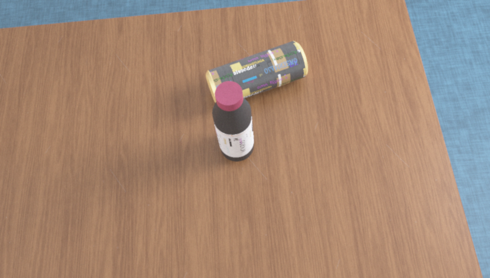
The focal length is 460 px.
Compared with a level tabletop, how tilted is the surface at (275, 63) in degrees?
20
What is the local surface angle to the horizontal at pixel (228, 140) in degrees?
90
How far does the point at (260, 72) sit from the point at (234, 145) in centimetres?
11.2
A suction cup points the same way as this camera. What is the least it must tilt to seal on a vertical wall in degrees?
65
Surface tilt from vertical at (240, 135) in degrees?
0
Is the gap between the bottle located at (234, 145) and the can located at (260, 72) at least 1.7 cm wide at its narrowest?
yes
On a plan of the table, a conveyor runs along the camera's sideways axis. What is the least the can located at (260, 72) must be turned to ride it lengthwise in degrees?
21
